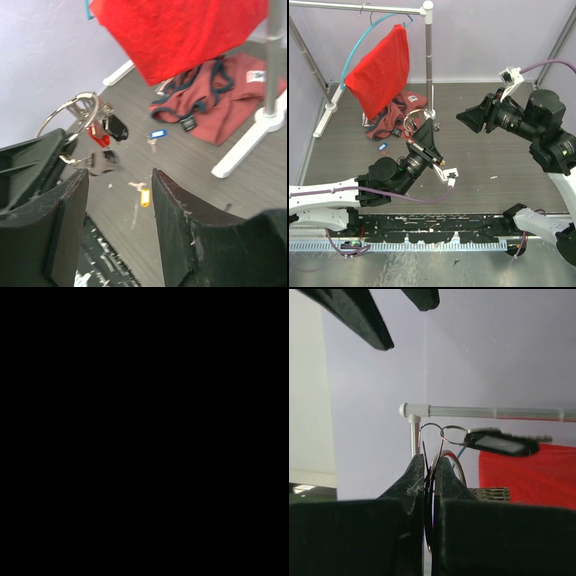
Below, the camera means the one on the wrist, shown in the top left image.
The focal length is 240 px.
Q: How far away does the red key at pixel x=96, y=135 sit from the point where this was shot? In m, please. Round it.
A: 0.24 m
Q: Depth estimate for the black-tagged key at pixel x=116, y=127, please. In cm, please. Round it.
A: 24 cm
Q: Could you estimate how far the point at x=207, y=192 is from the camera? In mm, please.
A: 560 mm
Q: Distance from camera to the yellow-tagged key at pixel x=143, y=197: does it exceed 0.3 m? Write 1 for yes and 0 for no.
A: 1
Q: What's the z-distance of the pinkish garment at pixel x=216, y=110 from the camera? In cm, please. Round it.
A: 62 cm
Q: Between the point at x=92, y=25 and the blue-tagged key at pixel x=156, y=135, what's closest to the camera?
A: the blue-tagged key at pixel x=156, y=135
